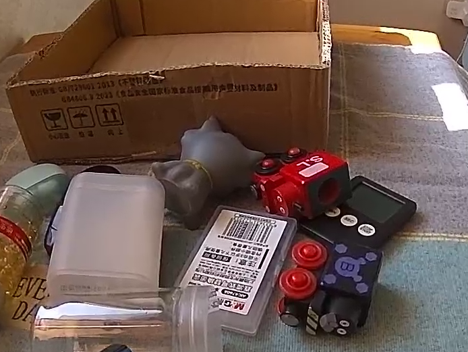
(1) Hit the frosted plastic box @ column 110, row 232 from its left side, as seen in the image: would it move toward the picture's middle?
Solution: yes
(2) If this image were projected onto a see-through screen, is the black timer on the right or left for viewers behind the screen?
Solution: left
